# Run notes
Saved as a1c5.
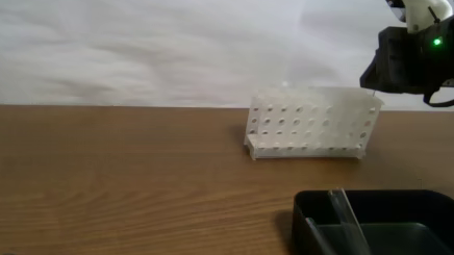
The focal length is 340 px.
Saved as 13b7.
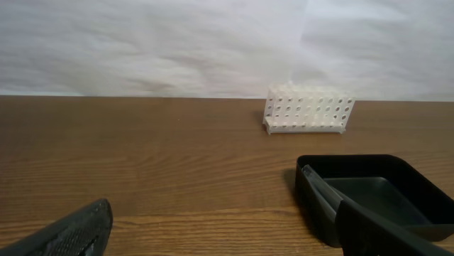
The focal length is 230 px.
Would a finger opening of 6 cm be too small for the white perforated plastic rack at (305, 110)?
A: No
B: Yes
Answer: B
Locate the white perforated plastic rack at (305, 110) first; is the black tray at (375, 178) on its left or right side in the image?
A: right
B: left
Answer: A
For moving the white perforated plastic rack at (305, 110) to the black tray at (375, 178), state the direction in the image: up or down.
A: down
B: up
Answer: A
